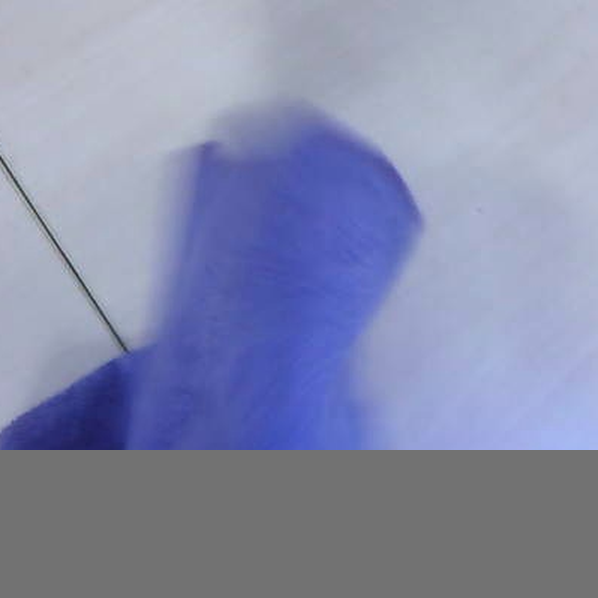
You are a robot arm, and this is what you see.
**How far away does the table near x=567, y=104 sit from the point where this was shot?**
The depth is 0.32 meters.

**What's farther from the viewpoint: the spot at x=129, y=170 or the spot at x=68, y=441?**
The spot at x=129, y=170 is the farther one.

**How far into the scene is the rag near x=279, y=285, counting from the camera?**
Somewhere near 0.28 meters.

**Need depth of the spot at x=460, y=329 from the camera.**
It's roughly 0.29 meters from the lens.

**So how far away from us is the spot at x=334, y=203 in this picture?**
Approximately 0.30 meters.

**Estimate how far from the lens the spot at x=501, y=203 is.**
0.31 meters, roughly.

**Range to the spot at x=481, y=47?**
I'd say 0.33 meters.

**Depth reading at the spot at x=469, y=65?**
It's about 0.32 meters away.

